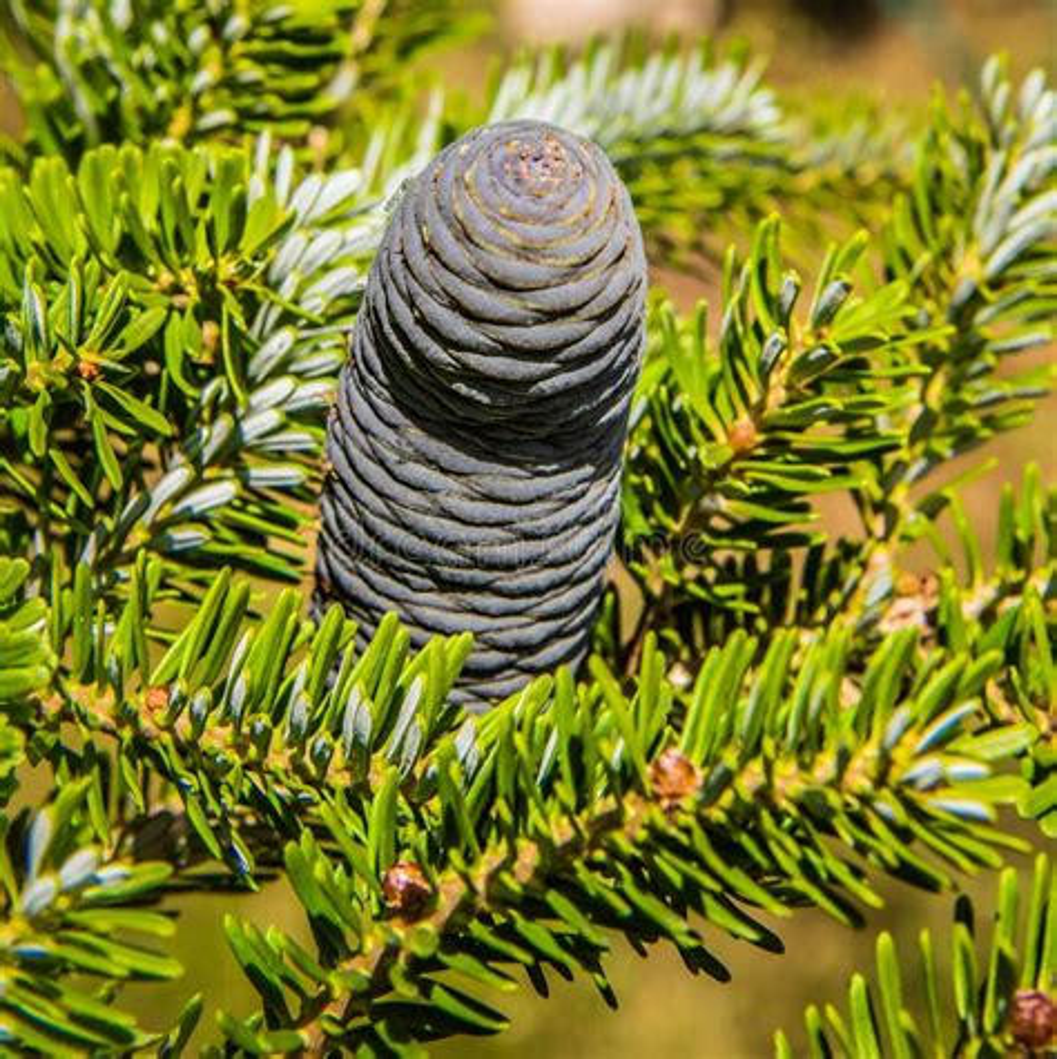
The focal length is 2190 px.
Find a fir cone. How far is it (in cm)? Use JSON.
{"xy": [491, 406], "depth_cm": 24.7}
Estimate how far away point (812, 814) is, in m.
0.231
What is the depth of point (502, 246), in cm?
23.8
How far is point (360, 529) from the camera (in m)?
0.263
